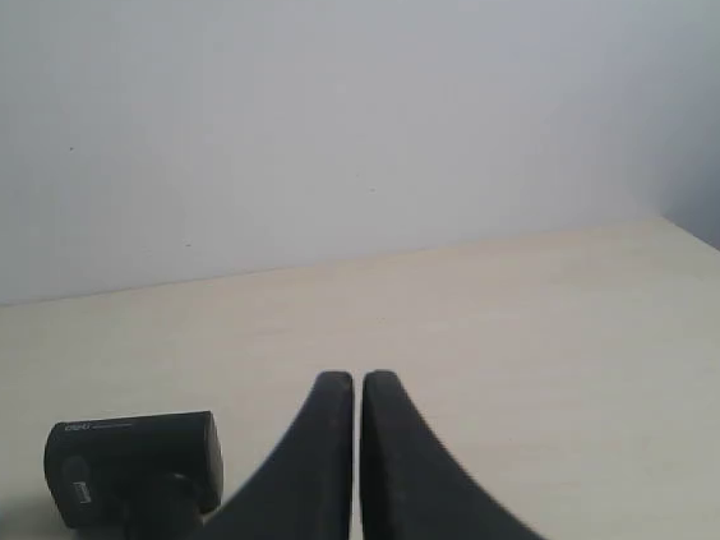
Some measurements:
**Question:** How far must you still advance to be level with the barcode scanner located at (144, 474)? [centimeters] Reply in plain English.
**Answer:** Depth-wise, along the approach, the barcode scanner located at (144, 474) lies in front of the fingers by 20 cm.

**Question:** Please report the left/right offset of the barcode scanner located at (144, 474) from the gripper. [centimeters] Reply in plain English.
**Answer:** To line the gripper up with the barcode scanner located at (144, 474), it needs to move 12 cm left.

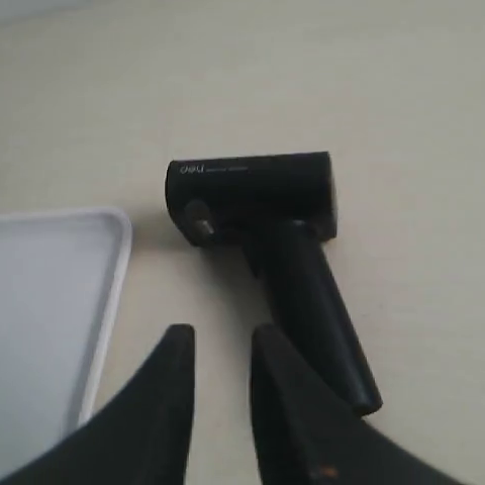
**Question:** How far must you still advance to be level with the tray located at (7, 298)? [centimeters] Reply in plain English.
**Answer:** Depth-wise, along the approach, the tray located at (7, 298) lies in front of the fingers by 22 cm.

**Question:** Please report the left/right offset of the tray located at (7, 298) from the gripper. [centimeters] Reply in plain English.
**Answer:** To line the gripper up with the tray located at (7, 298), it needs to move 15 cm left.

